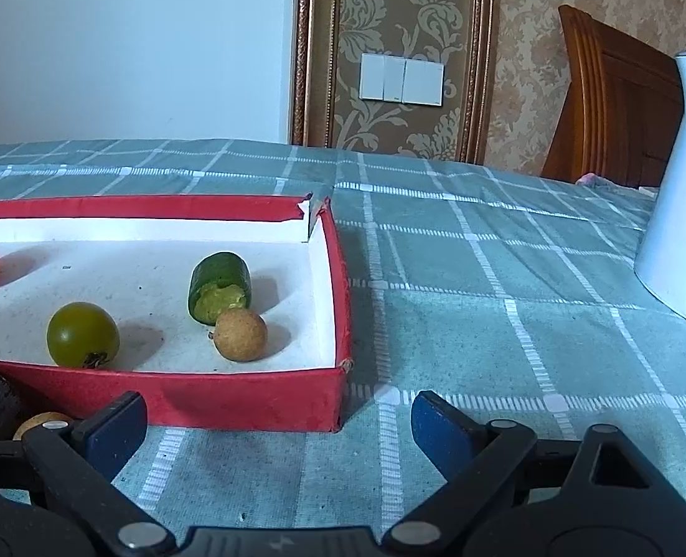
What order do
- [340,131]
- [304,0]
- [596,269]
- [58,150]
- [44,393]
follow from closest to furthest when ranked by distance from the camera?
1. [44,393]
2. [596,269]
3. [58,150]
4. [304,0]
5. [340,131]

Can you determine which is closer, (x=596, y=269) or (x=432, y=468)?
(x=432, y=468)

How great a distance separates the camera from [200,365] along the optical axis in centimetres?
21.3

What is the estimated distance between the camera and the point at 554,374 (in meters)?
0.24

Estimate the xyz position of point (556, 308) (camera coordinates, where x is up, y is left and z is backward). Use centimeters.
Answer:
(-2.0, -15.1, -30.2)

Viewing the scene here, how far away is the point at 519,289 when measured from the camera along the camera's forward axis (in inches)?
12.73

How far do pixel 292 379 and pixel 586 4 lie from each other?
122.7 cm

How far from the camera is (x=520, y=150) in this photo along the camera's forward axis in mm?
1047

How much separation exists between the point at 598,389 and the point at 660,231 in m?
0.21

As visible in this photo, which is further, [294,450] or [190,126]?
[190,126]

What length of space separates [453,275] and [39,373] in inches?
10.69

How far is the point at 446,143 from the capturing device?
933mm

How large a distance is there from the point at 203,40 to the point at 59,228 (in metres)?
0.65

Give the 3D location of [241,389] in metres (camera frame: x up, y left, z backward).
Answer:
(-0.041, 0.037, -0.164)

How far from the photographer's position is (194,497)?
5.84 inches

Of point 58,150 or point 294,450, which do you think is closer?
point 294,450

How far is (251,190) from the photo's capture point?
45.2 centimetres

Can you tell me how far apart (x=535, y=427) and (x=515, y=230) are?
0.27 m

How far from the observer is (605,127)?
36.37 inches

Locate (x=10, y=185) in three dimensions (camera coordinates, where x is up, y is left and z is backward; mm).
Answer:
(111, 380, -430)

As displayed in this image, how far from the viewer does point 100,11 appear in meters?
0.71

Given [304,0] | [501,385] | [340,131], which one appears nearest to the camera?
[501,385]

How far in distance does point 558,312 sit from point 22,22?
1013mm
